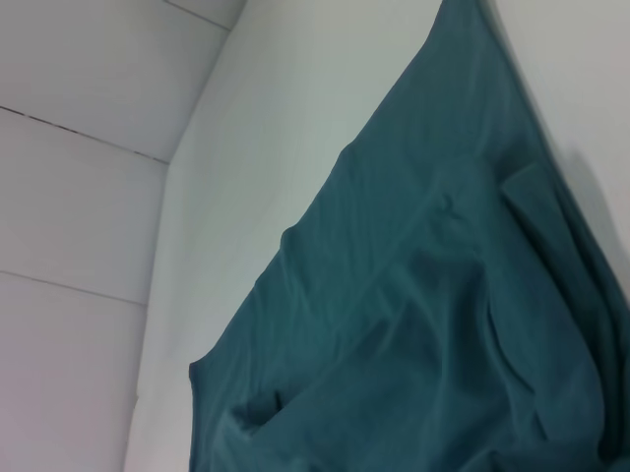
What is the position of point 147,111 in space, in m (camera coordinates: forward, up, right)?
(1.311, 0.278, -0.379)

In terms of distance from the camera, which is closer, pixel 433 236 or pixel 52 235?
pixel 433 236

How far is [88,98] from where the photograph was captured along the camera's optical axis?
128.1 cm

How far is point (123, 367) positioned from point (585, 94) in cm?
100.6

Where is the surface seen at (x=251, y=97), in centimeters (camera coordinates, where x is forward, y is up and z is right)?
(87.8, 20.7, -10.2)

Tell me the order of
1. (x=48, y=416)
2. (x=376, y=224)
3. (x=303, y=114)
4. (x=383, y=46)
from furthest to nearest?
(x=48, y=416)
(x=303, y=114)
(x=383, y=46)
(x=376, y=224)

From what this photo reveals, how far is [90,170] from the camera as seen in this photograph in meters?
1.323

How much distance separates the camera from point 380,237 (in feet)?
1.357

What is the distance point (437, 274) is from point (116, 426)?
87.5 centimetres

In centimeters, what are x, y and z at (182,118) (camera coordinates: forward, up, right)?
(132.8, 26.7, -30.6)

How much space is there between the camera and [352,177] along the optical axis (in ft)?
1.579

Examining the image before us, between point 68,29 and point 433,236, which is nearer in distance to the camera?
point 433,236

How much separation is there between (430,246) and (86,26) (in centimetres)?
103.7

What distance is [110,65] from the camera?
4.005ft

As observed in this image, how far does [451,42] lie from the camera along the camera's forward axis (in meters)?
0.402

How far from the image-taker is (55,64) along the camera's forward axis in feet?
3.986

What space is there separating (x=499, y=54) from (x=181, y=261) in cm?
76.8

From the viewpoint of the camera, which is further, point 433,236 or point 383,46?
point 383,46

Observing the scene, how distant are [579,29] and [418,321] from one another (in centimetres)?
17.4

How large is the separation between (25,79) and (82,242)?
1.183 feet

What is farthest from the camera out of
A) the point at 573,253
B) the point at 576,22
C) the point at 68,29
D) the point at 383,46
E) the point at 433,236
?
the point at 68,29

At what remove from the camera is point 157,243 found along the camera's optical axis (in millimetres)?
1288

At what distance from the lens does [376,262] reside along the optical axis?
16.10 inches
